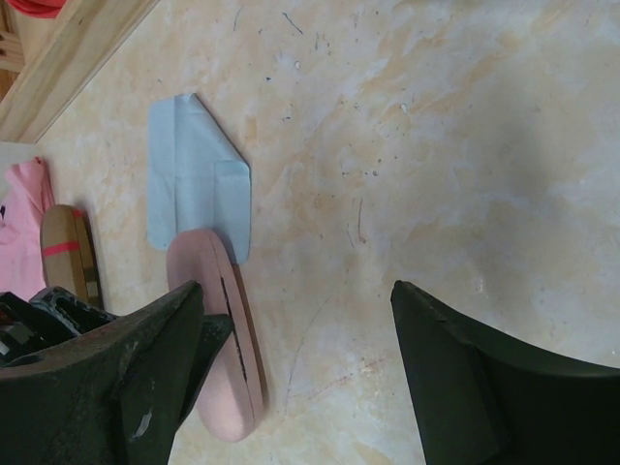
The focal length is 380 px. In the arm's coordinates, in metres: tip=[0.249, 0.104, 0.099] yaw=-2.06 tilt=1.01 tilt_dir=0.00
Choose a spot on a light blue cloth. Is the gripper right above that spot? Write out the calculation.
Light blue cloth: at (195, 174)
Going straight down, the gripper lands at: (394, 267)
Gap right in the picture: about -0.177 m
Gap up in the picture: about 0.066 m
Picture right, in the arm's axes = (cos(yaw), sin(yaw)) = (cos(-2.06), sin(-2.06)) = (-0.470, -0.883)
Picture up, in the arm's axes = (-sin(yaw), cos(yaw)) = (0.883, -0.470)
Move = gap right * picture right + gap up * picture up = -0.177 * (-0.470, -0.883) + 0.066 * (0.883, -0.470) = (0.141, 0.125) m
Goal = tip + move = (0.249, 0.104) + (0.141, 0.125) = (0.390, 0.229) m
Length of the move = sqrt(0.141^2 + 0.125^2) = 0.188 m
Lined up (within 0.02 m)? 0.188 >= 0.02, so no
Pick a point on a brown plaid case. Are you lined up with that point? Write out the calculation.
Brown plaid case: at (67, 247)
Going straight down, the gripper lands at: (394, 267)
Gap right in the picture: about -0.360 m
Gap up in the picture: about -0.002 m
Picture right, in the arm's axes = (cos(yaw), sin(yaw)) = (cos(-2.06), sin(-2.06)) = (-0.470, -0.883)
Picture up, in the arm's axes = (-sin(yaw), cos(yaw)) = (0.883, -0.470)
Move = gap right * picture right + gap up * picture up = -0.360 * (-0.470, -0.883) + (-0.002) * (0.883, -0.470) = (0.167, 0.319) m
Goal = tip + move = (0.249, 0.104) + (0.167, 0.319) = (0.416, 0.423) m
Length of the move = sqrt(0.167^2 + 0.319^2) = 0.360 m
Lined up (within 0.02 m)? 0.360 >= 0.02, so no
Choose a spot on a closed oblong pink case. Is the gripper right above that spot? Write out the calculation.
Closed oblong pink case: at (227, 392)
Going straight down, the gripper lands at: (394, 267)
Gap right in the picture: about -0.108 m
Gap up in the picture: about -0.093 m
Picture right, in the arm's axes = (cos(yaw), sin(yaw)) = (cos(-2.06), sin(-2.06)) = (-0.470, -0.883)
Picture up, in the arm's axes = (-sin(yaw), cos(yaw)) = (0.883, -0.470)
Move = gap right * picture right + gap up * picture up = -0.108 * (-0.470, -0.883) + (-0.093) * (0.883, -0.470) = (-0.031, 0.139) m
Goal = tip + move = (0.249, 0.104) + (-0.031, 0.139) = (0.218, 0.243) m
Length of the move = sqrt((-0.031)^2 + 0.139^2) = 0.142 m
Lined up (within 0.02 m)? 0.142 >= 0.02, so no
